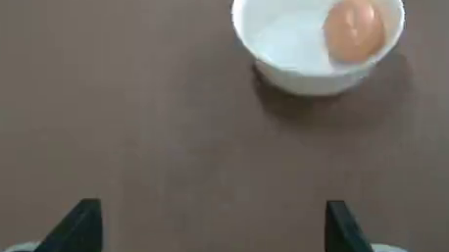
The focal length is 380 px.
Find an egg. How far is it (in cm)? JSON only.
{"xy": [353, 25], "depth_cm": 27.2}
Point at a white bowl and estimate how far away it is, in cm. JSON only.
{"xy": [280, 7], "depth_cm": 29.1}
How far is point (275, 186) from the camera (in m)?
0.25
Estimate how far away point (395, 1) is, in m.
0.27
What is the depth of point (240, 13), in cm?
27.0
